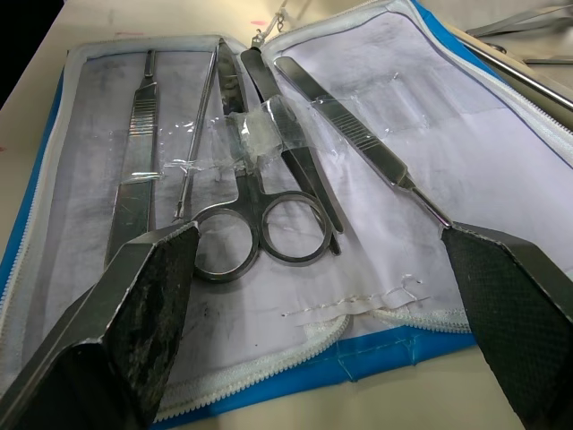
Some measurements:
distance from point (x=371, y=153) to point (x=512, y=179) (inches)	1.6
point (x=512, y=179) distance to camera (inches)	4.0
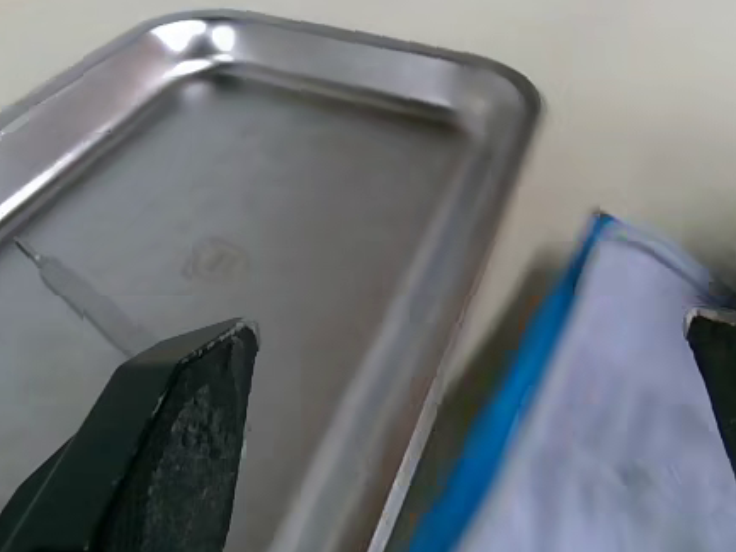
distance from point (x=692, y=284) to point (x=585, y=289) (inches)	1.7
point (x=539, y=269) distance to camera (inches)	9.6
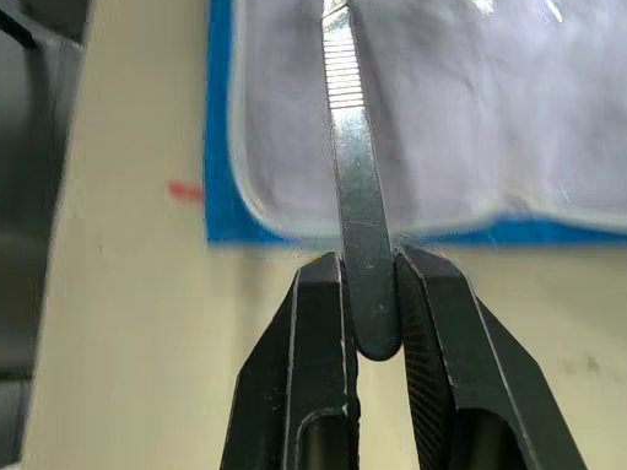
distance from point (x=357, y=266) to point (x=503, y=244) (inches)	2.7
point (x=518, y=398) distance to camera (inches)	2.4
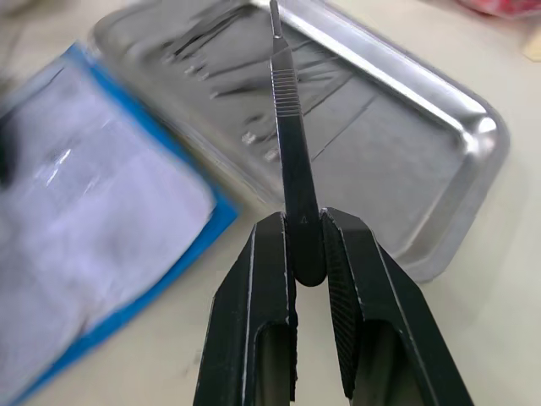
distance from point (x=220, y=235) to point (x=447, y=79) (inches)	8.6
point (x=314, y=31) distance to camera (inches)	11.8
